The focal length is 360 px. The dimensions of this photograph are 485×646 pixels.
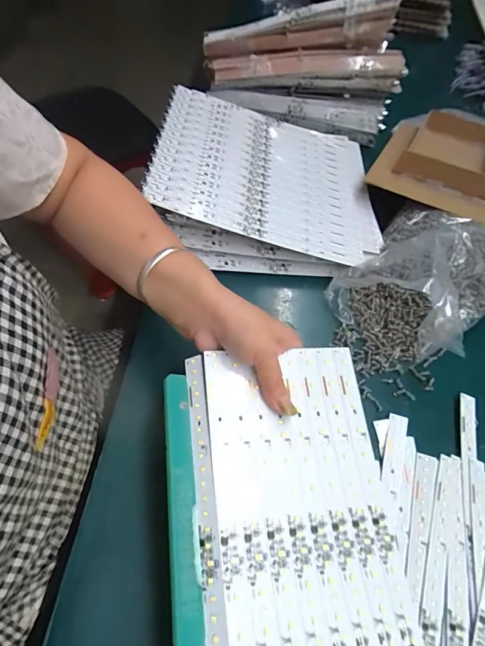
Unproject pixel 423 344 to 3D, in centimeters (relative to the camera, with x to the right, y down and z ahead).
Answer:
(20.5, 2.4, 43.1)

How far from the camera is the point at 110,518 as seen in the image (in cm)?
32.2

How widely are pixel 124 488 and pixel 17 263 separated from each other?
223mm

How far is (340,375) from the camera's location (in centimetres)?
33.4

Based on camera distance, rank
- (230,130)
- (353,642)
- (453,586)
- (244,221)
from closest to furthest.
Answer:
(353,642)
(453,586)
(244,221)
(230,130)

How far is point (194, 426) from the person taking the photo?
295 millimetres

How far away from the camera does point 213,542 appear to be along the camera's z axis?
25.5cm

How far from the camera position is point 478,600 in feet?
1.04

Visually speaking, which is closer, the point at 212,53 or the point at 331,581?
the point at 331,581

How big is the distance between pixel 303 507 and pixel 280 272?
28.0 cm

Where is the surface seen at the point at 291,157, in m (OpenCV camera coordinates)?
(0.069, -0.239, 0.520)

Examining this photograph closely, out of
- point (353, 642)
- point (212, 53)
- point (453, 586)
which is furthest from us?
point (212, 53)

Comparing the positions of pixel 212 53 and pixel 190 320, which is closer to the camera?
pixel 190 320

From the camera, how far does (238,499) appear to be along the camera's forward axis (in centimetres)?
27.0

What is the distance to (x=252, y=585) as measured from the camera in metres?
0.25

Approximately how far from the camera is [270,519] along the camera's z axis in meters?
0.27

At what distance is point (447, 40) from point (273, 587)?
3.891 ft

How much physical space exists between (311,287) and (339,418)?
20.3cm

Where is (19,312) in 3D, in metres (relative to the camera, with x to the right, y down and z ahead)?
(-0.149, -0.007, 0.231)

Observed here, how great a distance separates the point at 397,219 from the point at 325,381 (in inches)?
11.42

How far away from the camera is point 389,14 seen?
1.712ft

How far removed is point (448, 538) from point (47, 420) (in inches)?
14.04

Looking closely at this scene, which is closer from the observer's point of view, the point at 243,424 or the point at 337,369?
the point at 243,424
